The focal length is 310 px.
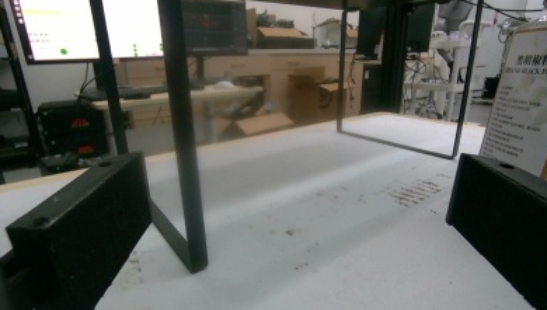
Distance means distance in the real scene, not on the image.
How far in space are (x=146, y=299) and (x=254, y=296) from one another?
2.52 inches

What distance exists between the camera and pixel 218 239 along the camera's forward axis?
23.8 centimetres

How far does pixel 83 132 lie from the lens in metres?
1.806

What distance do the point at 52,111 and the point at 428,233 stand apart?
6.854 feet

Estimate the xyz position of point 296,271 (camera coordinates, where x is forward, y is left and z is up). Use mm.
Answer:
(202, -15, -77)

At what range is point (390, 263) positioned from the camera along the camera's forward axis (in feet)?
0.691

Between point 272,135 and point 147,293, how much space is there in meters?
0.366

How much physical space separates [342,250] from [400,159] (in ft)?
0.757

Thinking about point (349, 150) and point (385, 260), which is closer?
point (385, 260)

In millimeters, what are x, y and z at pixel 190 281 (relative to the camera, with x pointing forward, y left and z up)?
(194, 54, -81)

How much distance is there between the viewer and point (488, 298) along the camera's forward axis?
18.1 centimetres

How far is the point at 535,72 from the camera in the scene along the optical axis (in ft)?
0.734

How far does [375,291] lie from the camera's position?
186 millimetres

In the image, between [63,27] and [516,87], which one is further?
[63,27]

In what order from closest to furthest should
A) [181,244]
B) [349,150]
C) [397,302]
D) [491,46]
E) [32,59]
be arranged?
[397,302], [181,244], [349,150], [32,59], [491,46]

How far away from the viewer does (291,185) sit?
0.332 metres

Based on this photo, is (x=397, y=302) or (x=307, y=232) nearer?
(x=397, y=302)

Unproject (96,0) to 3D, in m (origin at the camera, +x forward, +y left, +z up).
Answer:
(0.287, 0.171, 0.149)

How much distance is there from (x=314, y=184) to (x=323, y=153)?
10.8 centimetres

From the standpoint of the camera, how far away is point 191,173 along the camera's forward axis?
0.614 ft

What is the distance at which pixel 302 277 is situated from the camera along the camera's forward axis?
19.8 centimetres

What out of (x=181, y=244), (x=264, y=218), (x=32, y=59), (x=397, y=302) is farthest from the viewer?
(x=32, y=59)

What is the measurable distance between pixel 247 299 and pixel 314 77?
0.471 metres
